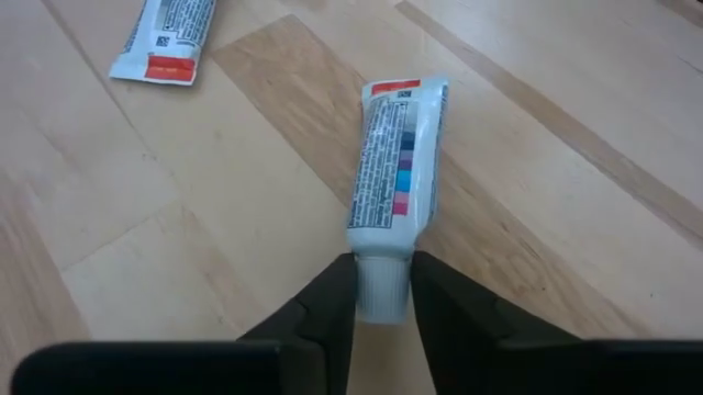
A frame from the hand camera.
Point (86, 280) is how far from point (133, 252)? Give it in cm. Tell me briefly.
Just about 1.6 centimeters.
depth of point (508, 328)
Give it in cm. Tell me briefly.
Maybe 6.1 centimeters.
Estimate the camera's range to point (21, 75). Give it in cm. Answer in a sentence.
It's roughly 15.0 centimeters from the lens.
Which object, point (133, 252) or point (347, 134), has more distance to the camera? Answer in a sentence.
That would be point (347, 134).
